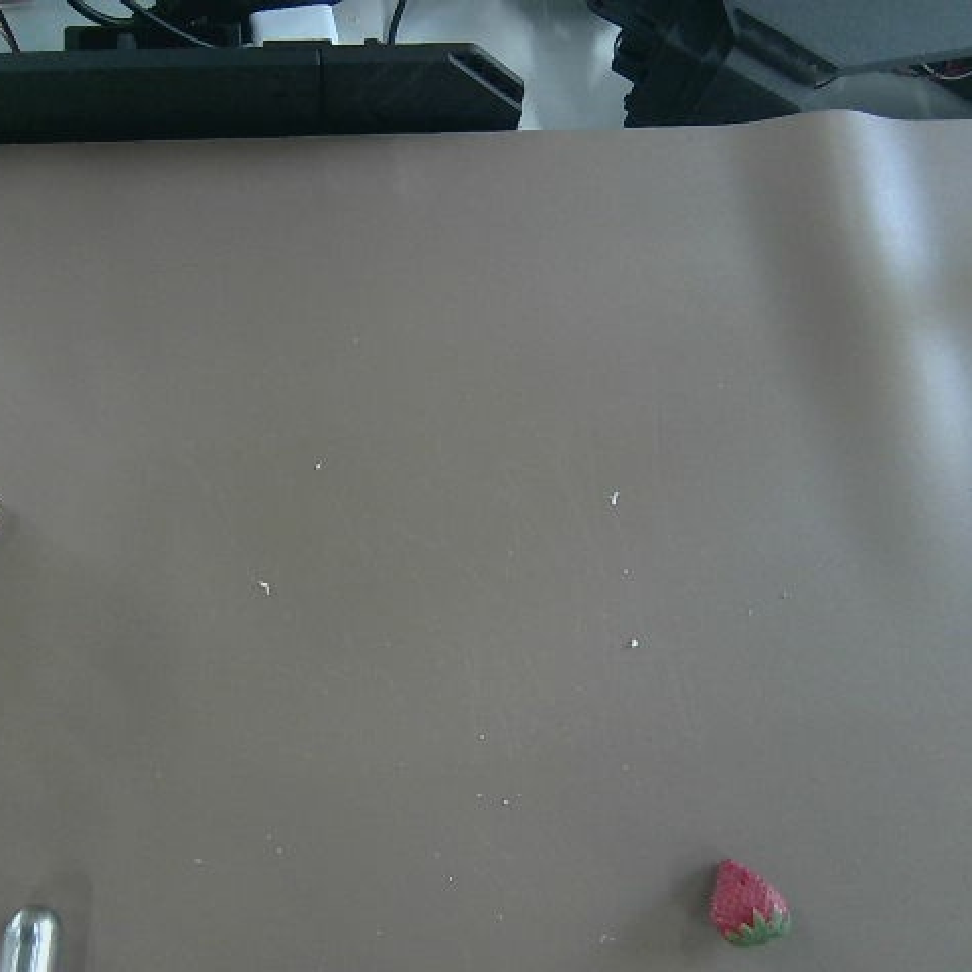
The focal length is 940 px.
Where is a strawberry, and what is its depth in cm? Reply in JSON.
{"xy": [746, 910], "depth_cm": 41.1}
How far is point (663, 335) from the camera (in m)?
0.487
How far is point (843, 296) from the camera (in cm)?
50.1
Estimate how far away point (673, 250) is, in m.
0.497
